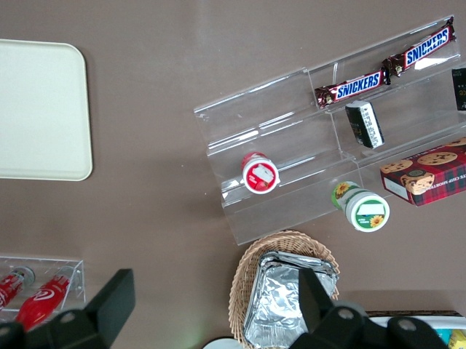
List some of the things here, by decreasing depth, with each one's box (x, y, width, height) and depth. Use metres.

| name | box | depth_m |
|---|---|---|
| wicker basket | [229, 230, 110, 119] | 0.609 |
| clear plastic tray | [194, 16, 272, 228] | 0.578 |
| foil-wrapped package | [243, 251, 95, 97] | 0.565 |
| chocolate bar | [315, 68, 72, 40] | 0.494 |
| small black box | [345, 101, 39, 47] | 0.443 |
| white red-lidded container | [242, 152, 38, 42] | 0.411 |
| white green-lidded container | [331, 181, 59, 52] | 0.368 |

